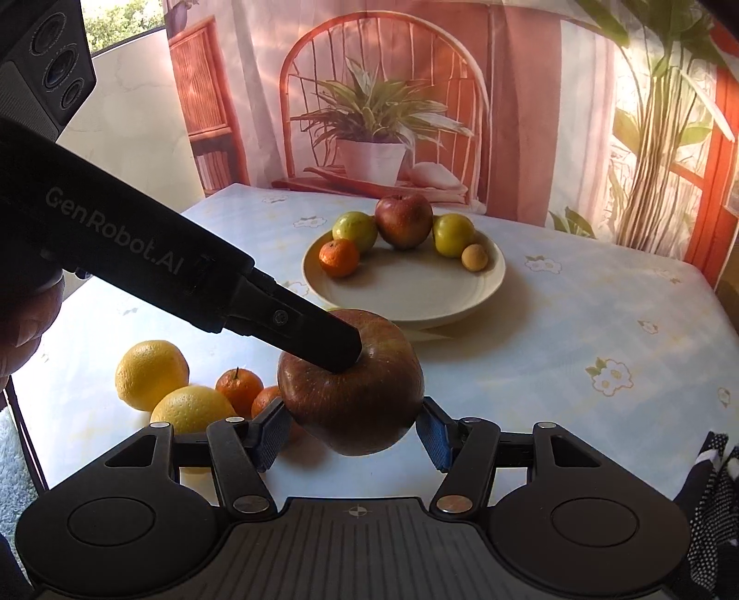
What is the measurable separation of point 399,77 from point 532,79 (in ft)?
0.712

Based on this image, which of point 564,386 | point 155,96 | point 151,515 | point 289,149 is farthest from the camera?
point 155,96

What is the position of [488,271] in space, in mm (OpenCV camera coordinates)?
(133, -50, 321)

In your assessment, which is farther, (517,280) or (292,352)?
(517,280)

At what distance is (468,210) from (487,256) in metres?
0.293

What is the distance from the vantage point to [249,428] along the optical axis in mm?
97

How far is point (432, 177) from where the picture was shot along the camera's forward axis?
1.840 feet

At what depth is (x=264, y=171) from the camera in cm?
72.3

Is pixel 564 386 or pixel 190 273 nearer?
pixel 190 273

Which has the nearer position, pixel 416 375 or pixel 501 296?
pixel 416 375

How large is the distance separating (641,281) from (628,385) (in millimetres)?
188

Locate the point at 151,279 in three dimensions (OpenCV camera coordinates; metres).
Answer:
(-0.041, -0.009, 0.062)

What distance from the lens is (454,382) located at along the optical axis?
0.786 ft

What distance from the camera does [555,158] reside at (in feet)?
1.449

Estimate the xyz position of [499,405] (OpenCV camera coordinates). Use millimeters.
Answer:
(101, 58, 220)

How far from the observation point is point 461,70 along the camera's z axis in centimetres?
41.2

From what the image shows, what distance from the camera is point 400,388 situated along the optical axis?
0.113 m

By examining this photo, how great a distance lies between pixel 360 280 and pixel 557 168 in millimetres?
402

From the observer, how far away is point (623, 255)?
35.0cm

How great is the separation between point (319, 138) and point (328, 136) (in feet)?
0.069

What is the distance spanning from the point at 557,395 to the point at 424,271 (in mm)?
180

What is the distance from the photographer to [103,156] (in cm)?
77.1

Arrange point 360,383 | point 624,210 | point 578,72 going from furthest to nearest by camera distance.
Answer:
point 624,210
point 578,72
point 360,383
